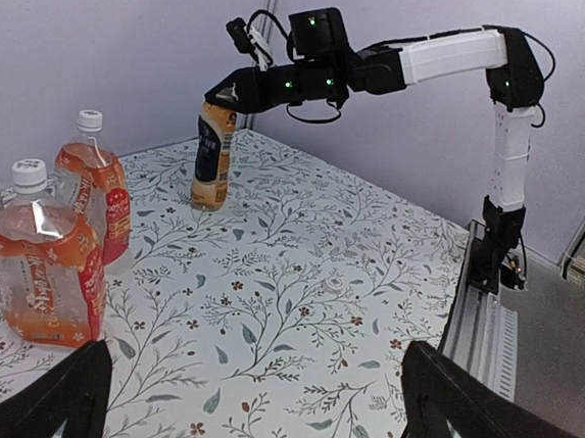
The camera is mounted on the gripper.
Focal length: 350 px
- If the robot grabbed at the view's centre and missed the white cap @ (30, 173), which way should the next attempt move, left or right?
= left
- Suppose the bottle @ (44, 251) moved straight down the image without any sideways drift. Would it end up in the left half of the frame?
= yes
